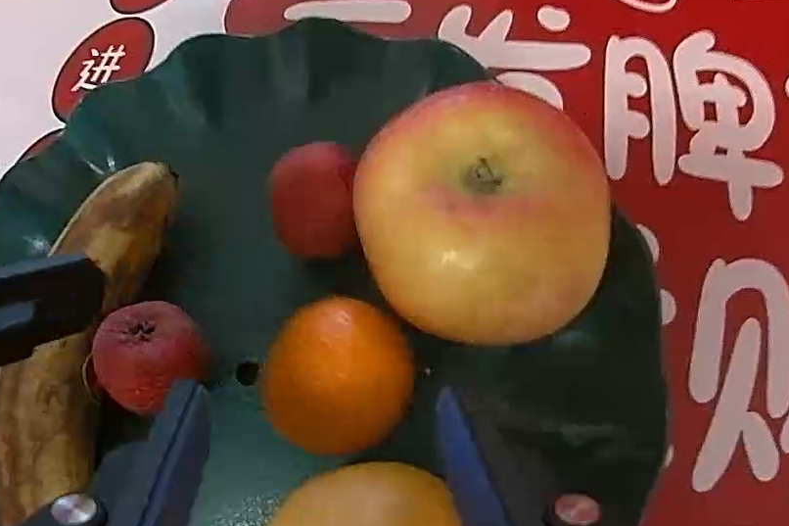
**To grab the apple from the side while staying clear of the tangerine at (338, 375), approach from its right or left side, camera's view?**
right

**Suppose a hand passes sideways just in front of the lens, blocking the apple earlier than the tangerine at (338, 375). From which side, left or right, did it enter?**
right

**Cropping in from just one edge, from which edge, top or bottom, would the tangerine at (338, 375) survive longer than the apple?**
top

